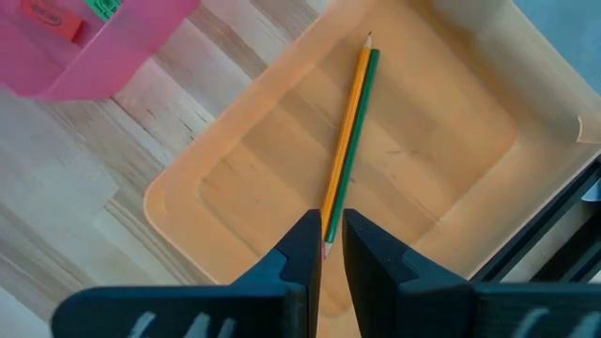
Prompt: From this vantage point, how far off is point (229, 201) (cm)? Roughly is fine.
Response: about 25 cm

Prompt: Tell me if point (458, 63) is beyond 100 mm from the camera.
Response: yes

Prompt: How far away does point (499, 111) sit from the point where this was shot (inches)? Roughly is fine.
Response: about 10 in

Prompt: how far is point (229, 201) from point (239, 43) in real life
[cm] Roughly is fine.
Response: about 13 cm

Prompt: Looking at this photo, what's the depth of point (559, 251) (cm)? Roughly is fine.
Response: about 27 cm

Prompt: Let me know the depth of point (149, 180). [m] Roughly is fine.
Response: about 0.25 m

